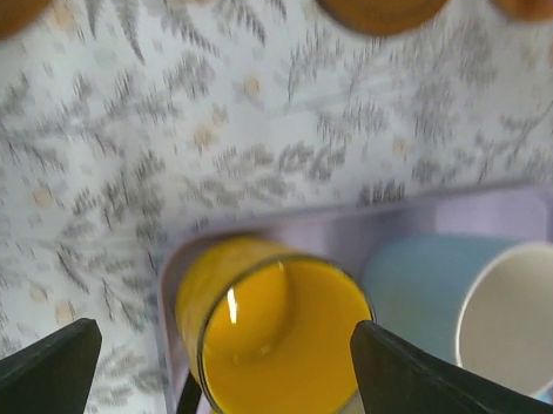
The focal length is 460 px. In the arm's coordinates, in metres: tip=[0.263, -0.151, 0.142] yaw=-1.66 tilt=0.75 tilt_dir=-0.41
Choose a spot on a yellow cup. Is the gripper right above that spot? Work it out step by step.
Yellow cup: pixel (274, 336)
Going straight down, the gripper lands at: (168, 269)
Error right in the image ~ 0.065 m
Error up in the image ~ -0.045 m
Image right, in the arm's axes = (cos(yaw), sin(yaw)) = (cos(-1.66), sin(-1.66)) = (-0.089, -0.996)
Image up, in the arm's axes = (-sin(yaw), cos(yaw)) = (0.996, -0.089)
Move = error right * image right + error up * image up = 0.065 * (-0.089, -0.996) + (-0.045) * (0.996, -0.089) = (-0.051, -0.061) m
Goal = tip + move = (0.263, -0.151) + (-0.051, -0.061) = (0.212, -0.212) m
Distance to move = sqrt((-0.051)**2 + (-0.061)**2) = 0.080 m
Lined up (within 0.02 m)? 0.080 >= 0.02, so no
